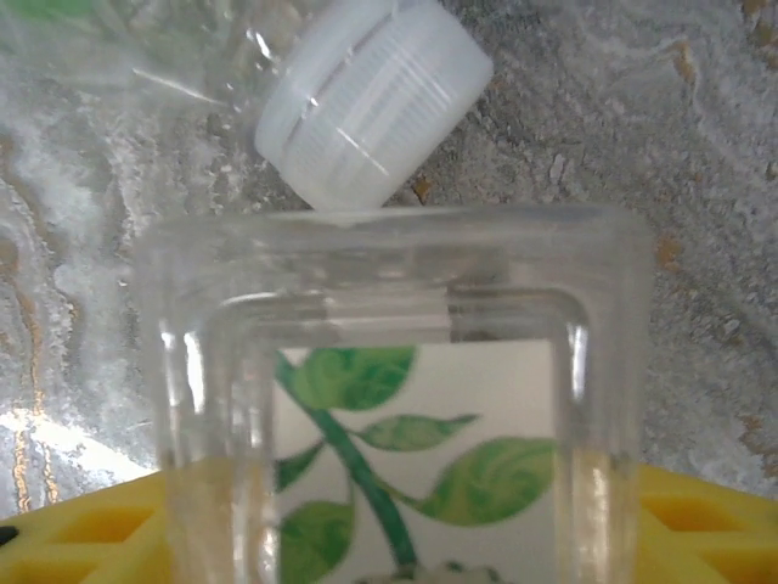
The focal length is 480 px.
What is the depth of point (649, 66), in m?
0.097
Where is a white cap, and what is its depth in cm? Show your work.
Pixel: (372, 97)
Edge pixels: (301, 40), (430, 153)
Apparent size = √((430 - 301)² + (153 - 40)²) = 171 px
Physical size ≈ 1.9 cm
Depth = focal length · physical size / apparent size = 480 · 1.9 / 171 = 5.3 cm
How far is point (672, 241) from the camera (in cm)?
10.2
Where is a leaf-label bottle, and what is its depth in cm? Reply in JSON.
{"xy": [413, 449], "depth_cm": 4.8}
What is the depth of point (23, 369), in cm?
10.0
